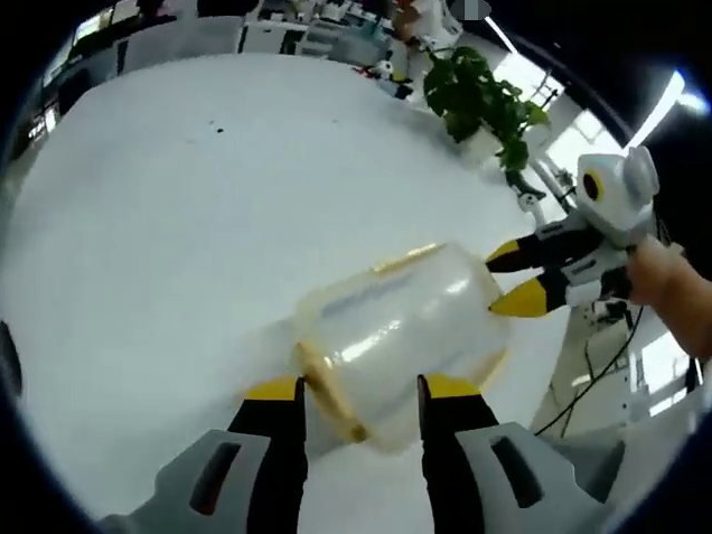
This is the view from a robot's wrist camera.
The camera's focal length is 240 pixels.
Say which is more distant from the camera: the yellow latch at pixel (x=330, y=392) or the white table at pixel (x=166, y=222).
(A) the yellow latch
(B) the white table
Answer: B
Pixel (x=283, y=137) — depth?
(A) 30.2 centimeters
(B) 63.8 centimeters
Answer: A
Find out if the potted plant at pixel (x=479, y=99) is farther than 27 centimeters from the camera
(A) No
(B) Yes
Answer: B
